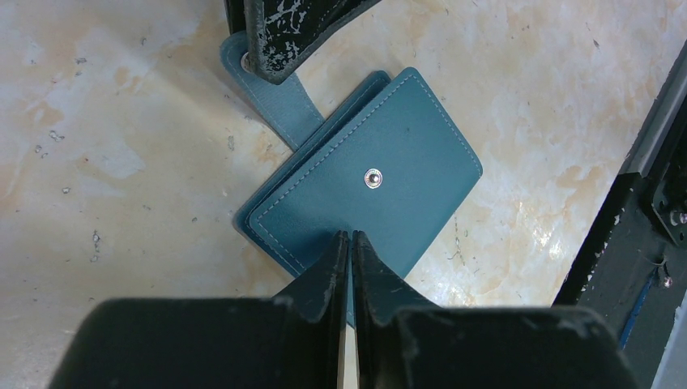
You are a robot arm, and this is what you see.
[request] Can you estimate how far the spot at pixel column 460, row 149 is from the spot at pixel column 134, row 104? I need it in inches. Format: JSON
[reply] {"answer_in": 5.9}
[request] Depth estimate for the card holder at column 389, row 154, please. I need it in inches. Format: JSON
[reply] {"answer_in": 6.4}
[request] What's the camera depth reading for the spot at pixel column 460, row 149? I need it in inches. Format: JSON
[reply] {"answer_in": 7.2}
[request] how far away is the spot at pixel column 295, row 166 from the camera in this shot
I need it in inches. Format: JSON
[reply] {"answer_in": 6.0}
